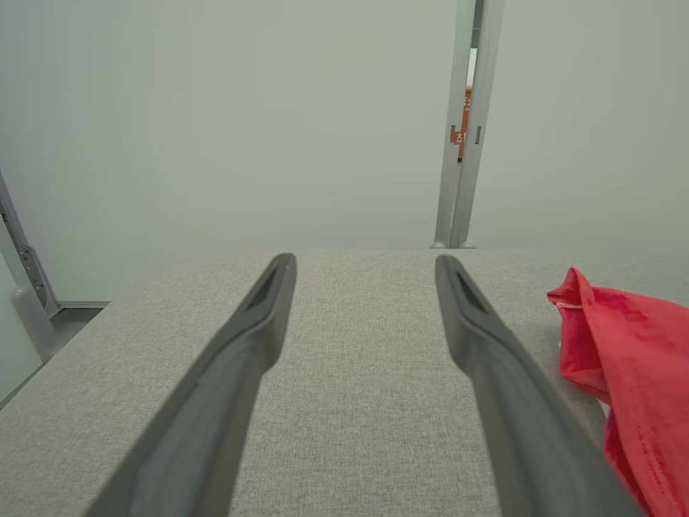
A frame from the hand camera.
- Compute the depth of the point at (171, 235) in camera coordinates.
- About 32 in.
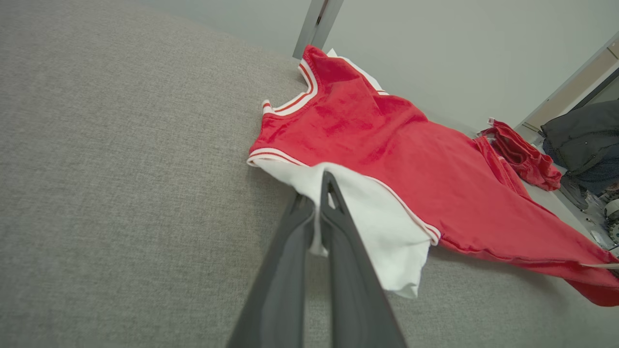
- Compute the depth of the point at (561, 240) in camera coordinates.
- About 10 in.
